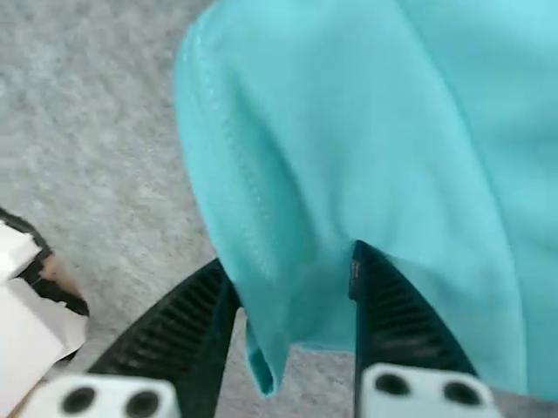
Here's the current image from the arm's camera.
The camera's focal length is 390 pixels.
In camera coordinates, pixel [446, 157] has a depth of 9.8 cm.
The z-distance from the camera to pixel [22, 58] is 12.8 cm.
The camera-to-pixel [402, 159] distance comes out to 10.2 cm.
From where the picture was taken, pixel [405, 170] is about 10.3 cm away.
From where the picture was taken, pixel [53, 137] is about 14.3 cm away.
